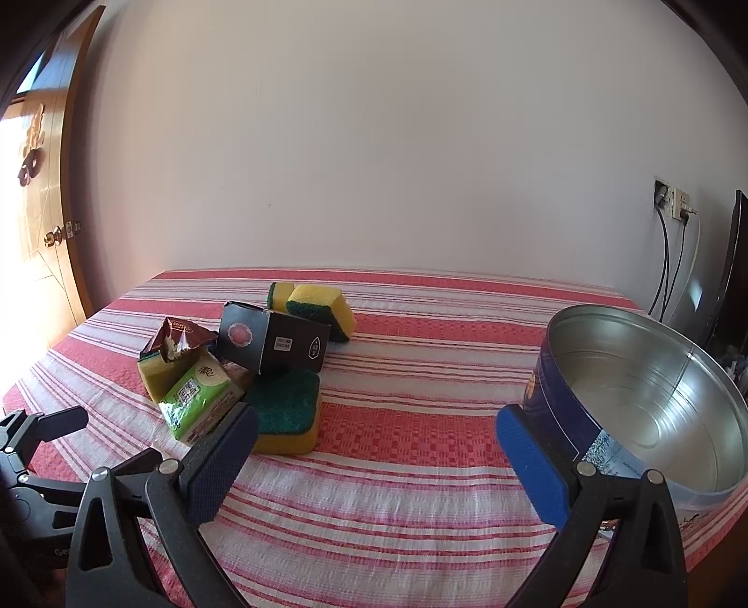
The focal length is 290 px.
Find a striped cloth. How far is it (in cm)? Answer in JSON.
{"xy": [409, 507], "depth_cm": 15.1}
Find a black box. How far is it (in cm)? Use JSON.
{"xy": [263, 340], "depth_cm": 19.7}
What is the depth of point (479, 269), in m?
0.557
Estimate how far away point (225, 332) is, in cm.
21.0
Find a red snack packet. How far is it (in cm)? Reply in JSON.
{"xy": [177, 336], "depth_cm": 18.9}
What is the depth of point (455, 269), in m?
0.565
